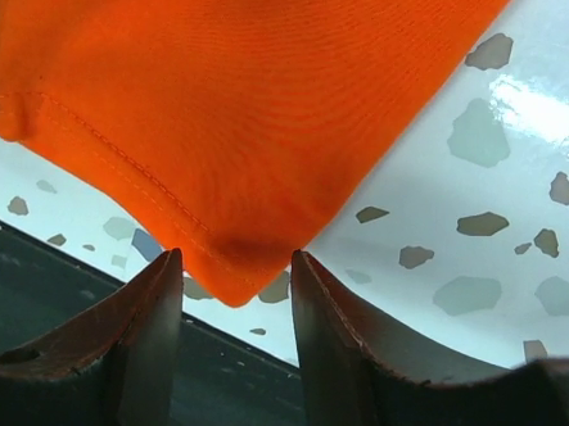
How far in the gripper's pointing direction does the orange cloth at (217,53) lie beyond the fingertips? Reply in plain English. Ignoring sideways offset, the orange cloth is ahead of the fingertips along the approach axis by 0.041 m.
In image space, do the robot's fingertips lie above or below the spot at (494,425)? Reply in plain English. The robot's fingertips appear above the spot at (494,425) in the shot.
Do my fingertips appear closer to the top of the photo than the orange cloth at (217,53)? Nope.
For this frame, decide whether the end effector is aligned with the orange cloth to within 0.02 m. Nope.
